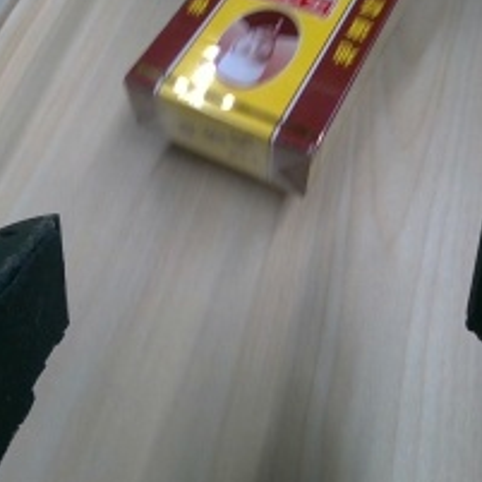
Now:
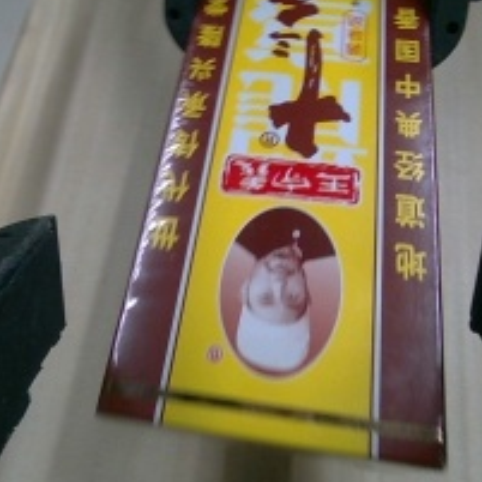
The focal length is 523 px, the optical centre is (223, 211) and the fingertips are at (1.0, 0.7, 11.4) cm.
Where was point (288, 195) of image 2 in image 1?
[284, 3]
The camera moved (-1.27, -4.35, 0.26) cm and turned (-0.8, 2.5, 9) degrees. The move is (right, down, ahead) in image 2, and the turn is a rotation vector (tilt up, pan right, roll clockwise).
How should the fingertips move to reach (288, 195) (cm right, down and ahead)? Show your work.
Match in image 1: (284, 3)
Lens distortion: small
With the camera's turn undone = (284, 3) rotated by (0.8, -2.5, -9) degrees = (227, -10)
Shift in y = -10 − 195 = -205 px
Pixels from centre = -10 − 211 = -221 px
Depth = (focal length × move down − pixels from centre × move ahead) ÷ shift = (523 × (-4.35) − (-221) × 0.26) ÷ (-205) = (-2275.05 − (-57.46)) ÷ (-205) = -2217.59 ÷ (-205) = 10.8 cm
Right of the camera = (x − centre x) × depth ÷ focal length = (288 − 223) × 10.8 ÷ 523 = 1.3 cm
Down from the camera = (y − centre y) × depth ÷ focal length = (195 − 211) × 10.8 ÷ 523 = -0.3 cm
From the fingertips = (right, down, depth) − fingertips = (1.3, -0.3, 10.8) − (1.0, 0.7, 11.4) = (0.3, -1.0, -0.6) cm
Between the fingers? maybe
